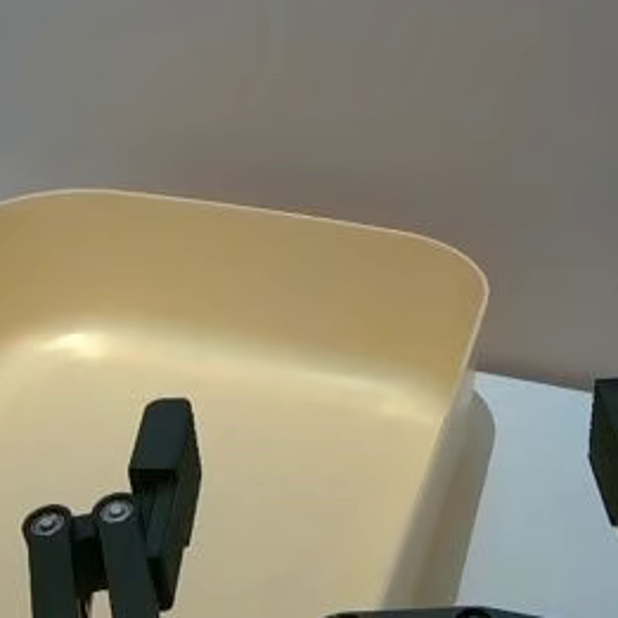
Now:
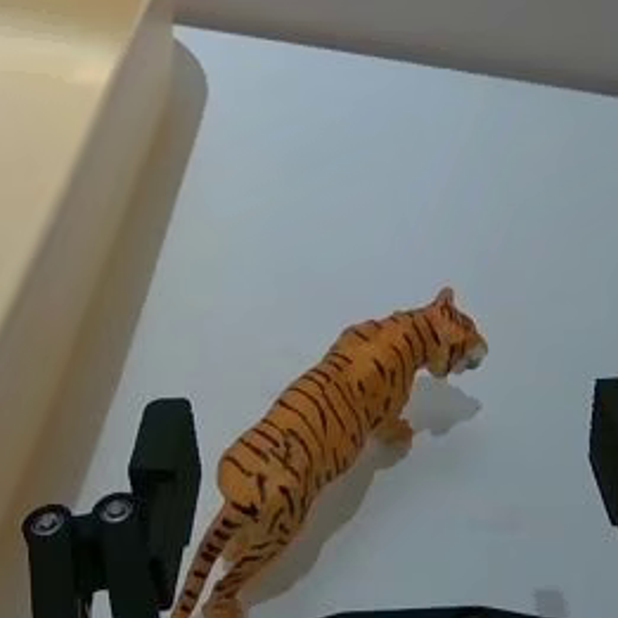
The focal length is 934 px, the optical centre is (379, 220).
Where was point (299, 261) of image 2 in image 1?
[596, 596]
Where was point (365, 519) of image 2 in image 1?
out of view
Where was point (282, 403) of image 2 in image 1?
out of view
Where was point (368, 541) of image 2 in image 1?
out of view
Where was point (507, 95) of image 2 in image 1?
out of view
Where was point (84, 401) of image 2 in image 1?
out of view
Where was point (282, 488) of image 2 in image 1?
out of view
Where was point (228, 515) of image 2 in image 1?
out of view
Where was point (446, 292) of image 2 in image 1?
out of view
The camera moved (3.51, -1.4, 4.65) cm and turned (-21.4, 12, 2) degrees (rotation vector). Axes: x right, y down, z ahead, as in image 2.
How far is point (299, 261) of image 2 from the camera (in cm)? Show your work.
Same point in image 1: (596, 596)
Lens distortion: small
Without the rotation = (596, 596) rotated by (21.4, -12, -2) degrees = (392, 219)
Parallax in x = 392 - 299 = 93 px
Pixels from centre = 392 - 379 = 13 px
Depth = (focal length * move right - pixels from centre * move ahead) / parallax = (934 * 3.51 - 13 * 4.65) / 93 = (3278.34 - 60.45) / 93 = 3217.89 / 93 = 34.6 cm
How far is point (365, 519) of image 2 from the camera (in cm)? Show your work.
Same point in image 1: out of view, so can't triangulate
Estimated depth: about 27.1 cm
